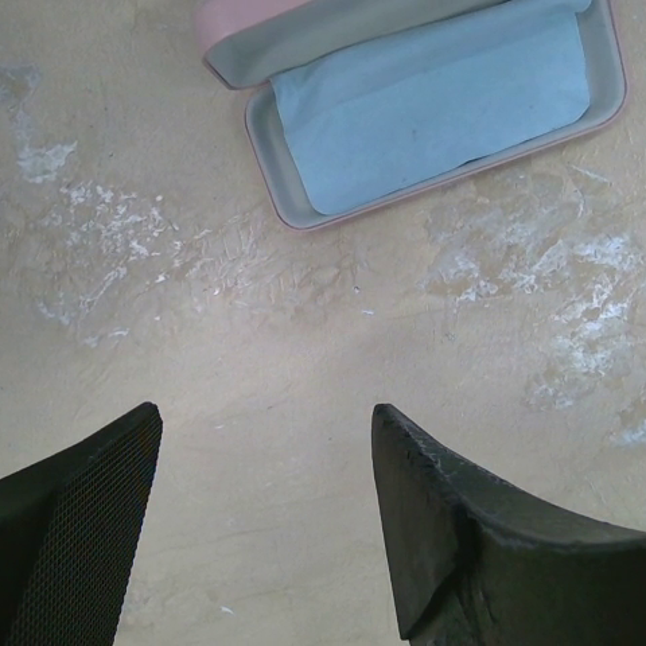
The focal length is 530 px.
To grasp the light-blue cloth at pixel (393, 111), the jaws have to slide right.
Along the tool axis, the light-blue cloth sits beyond the tool tip by 156 millimetres.
The horizontal offset in the image from the tool tip to the pink case at pixel (250, 39) is 7 millimetres to the left.
In the gripper's forward direction, the gap from the tips to the pink case at pixel (250, 39) measures 117 millimetres.
